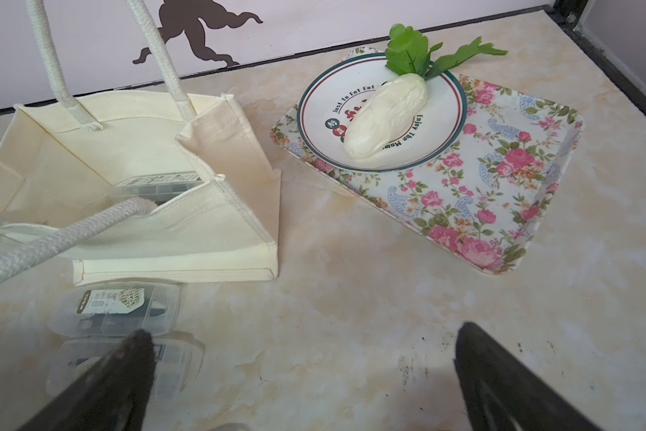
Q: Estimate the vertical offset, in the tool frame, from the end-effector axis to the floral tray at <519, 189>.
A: You'd move 2.7 in down.
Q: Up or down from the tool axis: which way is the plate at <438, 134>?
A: Move down.
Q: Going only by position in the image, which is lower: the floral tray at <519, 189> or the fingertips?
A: In the image, the fingertips appear lower than the floral tray at <519, 189>.
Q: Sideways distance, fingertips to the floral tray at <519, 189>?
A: Just about 8.4 in to the right.
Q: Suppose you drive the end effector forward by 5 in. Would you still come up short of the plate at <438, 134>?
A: yes
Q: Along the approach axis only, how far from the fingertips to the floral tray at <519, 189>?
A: Close to 8.2 in.
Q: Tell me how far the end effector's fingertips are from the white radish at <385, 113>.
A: About 10.9 in.
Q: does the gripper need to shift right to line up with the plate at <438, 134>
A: yes
